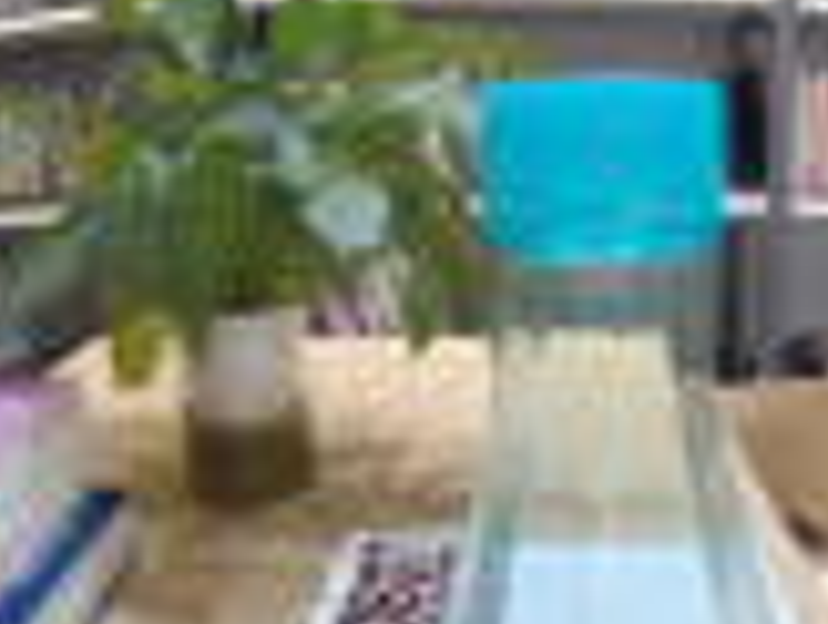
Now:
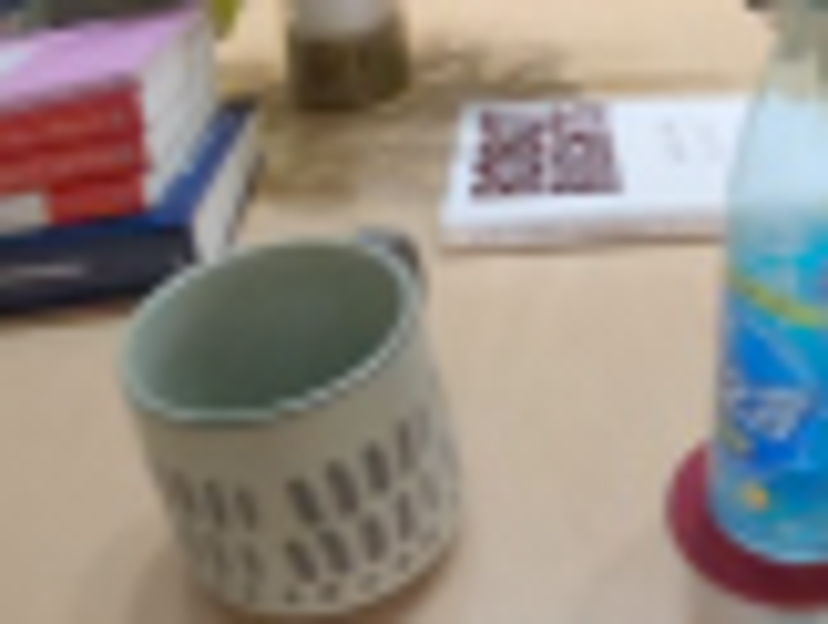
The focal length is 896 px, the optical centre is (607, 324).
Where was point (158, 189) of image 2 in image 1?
out of view
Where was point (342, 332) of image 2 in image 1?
out of view
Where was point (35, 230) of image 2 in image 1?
out of view
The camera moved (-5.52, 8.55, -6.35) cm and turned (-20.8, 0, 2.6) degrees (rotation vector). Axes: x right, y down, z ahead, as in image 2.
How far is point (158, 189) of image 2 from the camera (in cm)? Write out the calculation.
In image 1: out of view, so can't triangulate
Depth by eye: about 41.7 cm
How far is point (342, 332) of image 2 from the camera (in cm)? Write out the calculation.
In image 1: out of view, so can't triangulate
Depth by eye: about 30.1 cm
